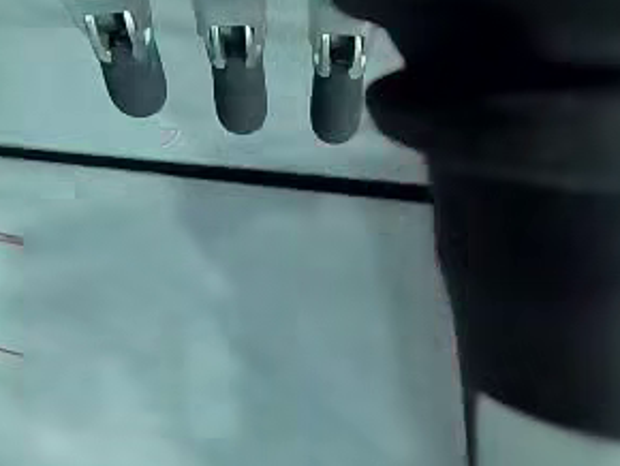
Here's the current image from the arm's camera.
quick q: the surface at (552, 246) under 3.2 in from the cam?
Yes

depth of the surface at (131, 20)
About 5.6 in

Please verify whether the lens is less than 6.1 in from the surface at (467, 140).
Yes

